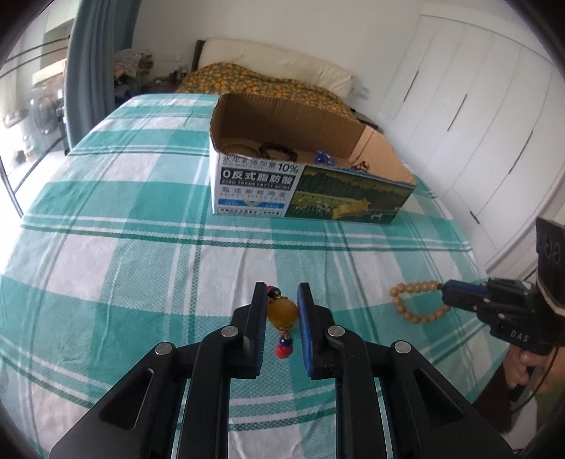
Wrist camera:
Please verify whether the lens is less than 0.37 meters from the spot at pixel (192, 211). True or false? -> True
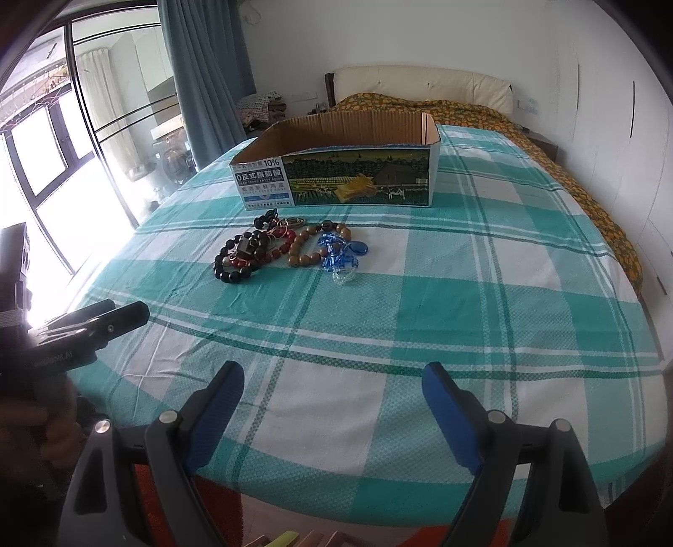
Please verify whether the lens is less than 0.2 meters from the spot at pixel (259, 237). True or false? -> False
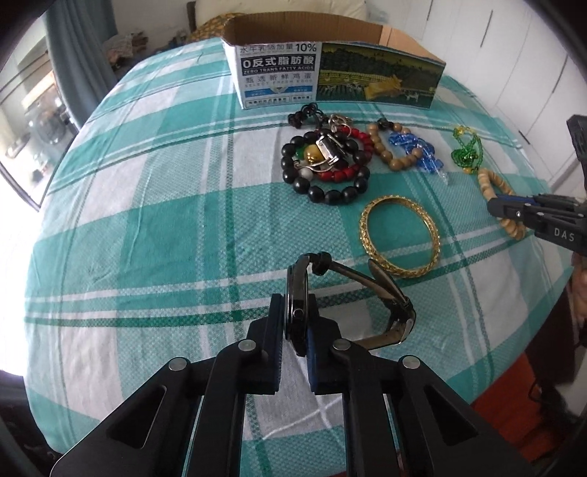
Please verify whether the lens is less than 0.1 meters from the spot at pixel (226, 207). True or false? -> False
